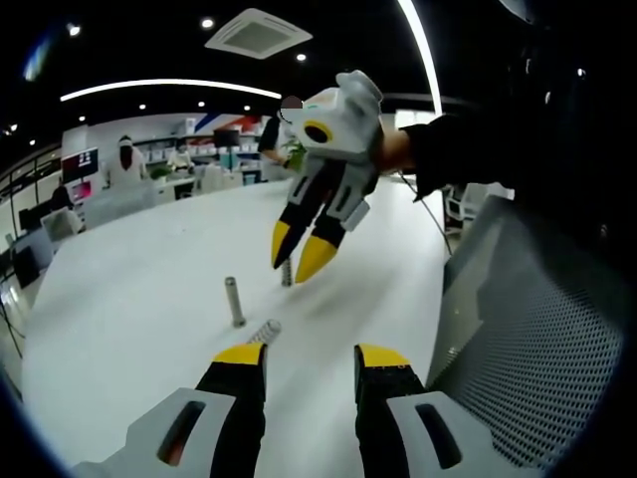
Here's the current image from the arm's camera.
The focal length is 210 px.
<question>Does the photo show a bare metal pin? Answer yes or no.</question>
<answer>Yes.</answer>
